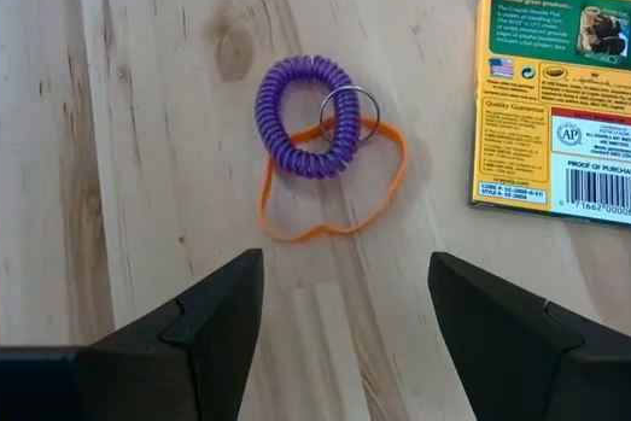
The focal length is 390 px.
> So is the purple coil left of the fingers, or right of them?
left
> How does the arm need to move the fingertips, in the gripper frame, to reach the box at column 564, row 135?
8.9 centimetres to the right; 3.0 centimetres up; 5.8 centimetres forward
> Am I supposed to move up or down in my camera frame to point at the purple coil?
up
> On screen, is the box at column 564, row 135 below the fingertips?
no
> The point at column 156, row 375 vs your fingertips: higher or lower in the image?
lower
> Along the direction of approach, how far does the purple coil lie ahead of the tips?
7.8 centimetres
